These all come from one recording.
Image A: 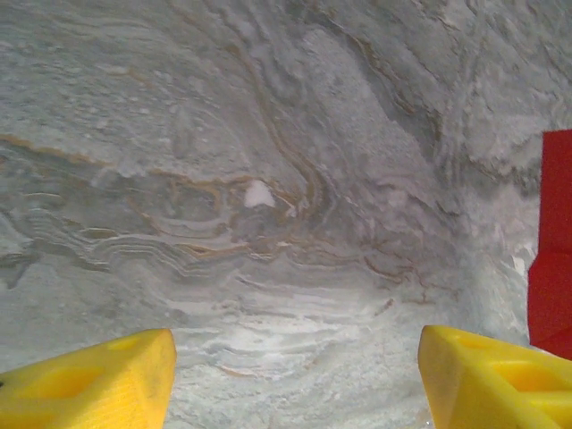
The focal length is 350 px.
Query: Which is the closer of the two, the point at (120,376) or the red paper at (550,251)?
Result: The point at (120,376).
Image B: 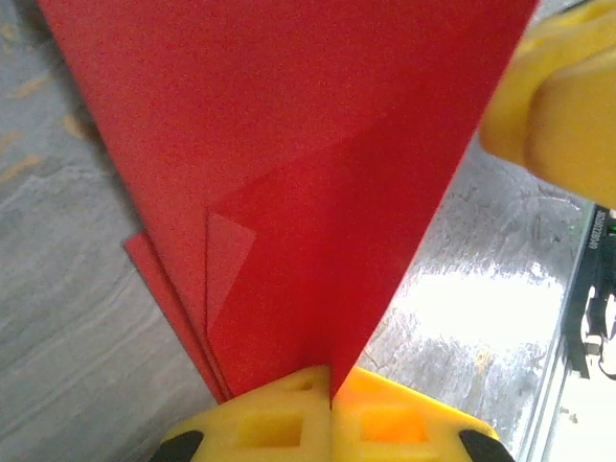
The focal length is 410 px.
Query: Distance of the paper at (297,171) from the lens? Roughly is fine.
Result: 8 cm.
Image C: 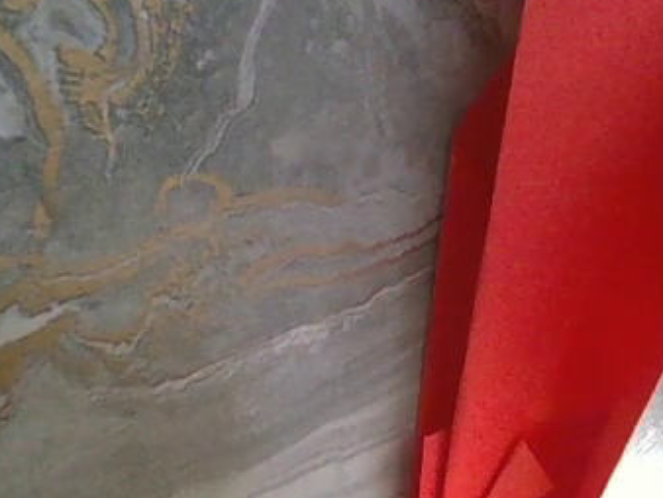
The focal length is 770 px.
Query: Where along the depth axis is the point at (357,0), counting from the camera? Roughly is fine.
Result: 10 cm.
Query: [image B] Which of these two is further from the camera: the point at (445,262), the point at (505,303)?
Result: The point at (505,303).
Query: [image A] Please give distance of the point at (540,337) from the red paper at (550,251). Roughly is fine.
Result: 8 cm.
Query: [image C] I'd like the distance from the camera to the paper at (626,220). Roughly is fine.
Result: 14 cm.
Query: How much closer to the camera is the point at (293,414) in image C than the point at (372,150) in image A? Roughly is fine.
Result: 18 cm.
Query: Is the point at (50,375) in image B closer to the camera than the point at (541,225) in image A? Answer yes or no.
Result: Yes.
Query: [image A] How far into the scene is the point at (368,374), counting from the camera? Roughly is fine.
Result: 28 cm.
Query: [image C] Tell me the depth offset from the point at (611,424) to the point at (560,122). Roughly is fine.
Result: -2 cm.
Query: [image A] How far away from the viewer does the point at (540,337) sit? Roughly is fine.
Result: 30 cm.
